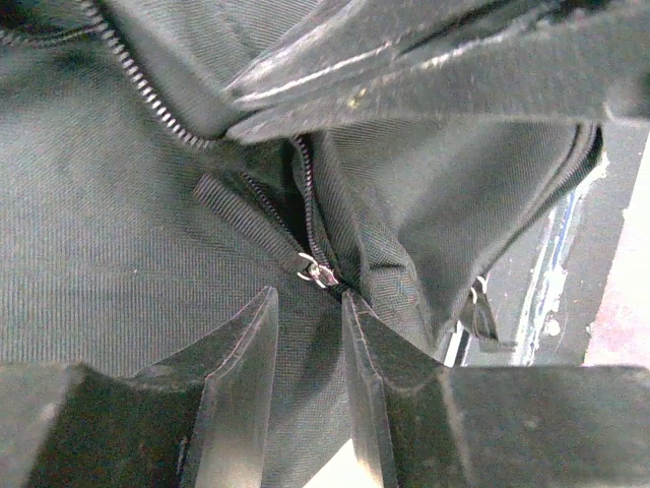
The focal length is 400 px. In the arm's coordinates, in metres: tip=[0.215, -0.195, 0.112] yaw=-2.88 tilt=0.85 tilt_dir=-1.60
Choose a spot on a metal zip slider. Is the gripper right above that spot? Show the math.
Metal zip slider: pixel (320, 272)
Spot straight below the gripper: (304, 295)
Error right in the image ≈ 0.005 m
Error up in the image ≈ 0.010 m
Image right, in the arm's axes = (cos(yaw), sin(yaw)) = (cos(-2.88), sin(-2.88)) = (-0.966, -0.259)
Image up, in the arm's axes = (-sin(yaw), cos(yaw)) = (0.259, -0.966)
Move = error right × image right + error up × image up = 0.005 × (-0.966, -0.259) + 0.010 × (0.259, -0.966) = (-0.002, -0.011) m
Target = tip + move = (0.215, -0.195) + (-0.002, -0.011) = (0.213, -0.206) m
Distance to move = √((-0.002)² + (-0.011)²) = 0.011 m
Lined up (within 0.02 m)? 0.011 < 0.02, so yes
